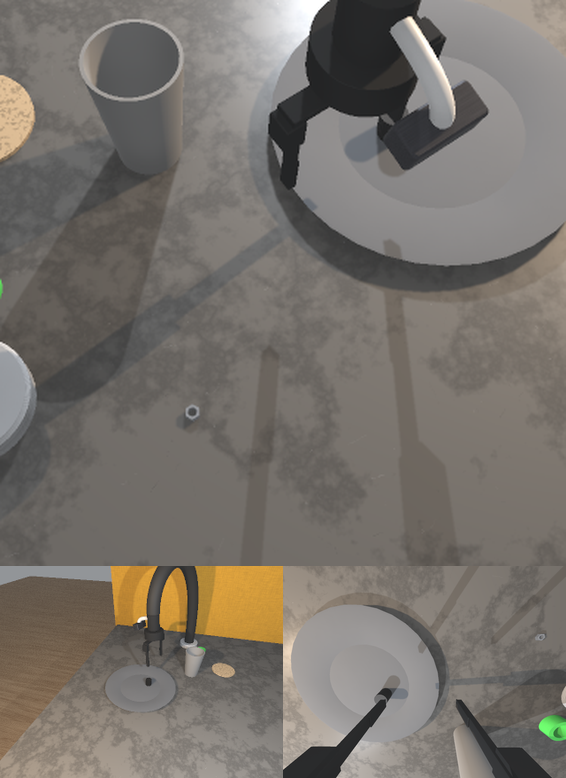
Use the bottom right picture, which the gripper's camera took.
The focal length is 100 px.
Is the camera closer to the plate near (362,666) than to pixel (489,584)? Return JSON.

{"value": false}

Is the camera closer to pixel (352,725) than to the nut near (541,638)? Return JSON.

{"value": false}

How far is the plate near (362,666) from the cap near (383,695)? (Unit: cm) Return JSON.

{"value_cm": 6.8}

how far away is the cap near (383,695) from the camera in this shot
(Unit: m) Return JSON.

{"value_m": 0.172}

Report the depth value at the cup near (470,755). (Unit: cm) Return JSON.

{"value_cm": 15.9}

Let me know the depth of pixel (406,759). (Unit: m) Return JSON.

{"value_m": 0.260}

